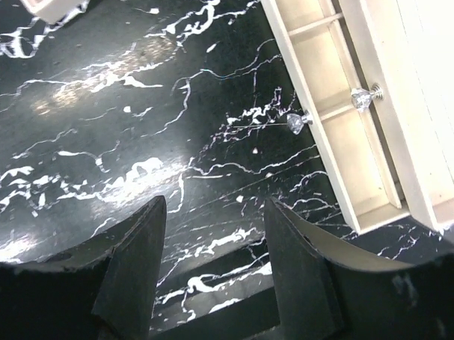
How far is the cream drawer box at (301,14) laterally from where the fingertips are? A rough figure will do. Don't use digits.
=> right by eight centimetres
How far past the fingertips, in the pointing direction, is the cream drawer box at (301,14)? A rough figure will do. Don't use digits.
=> eighteen centimetres
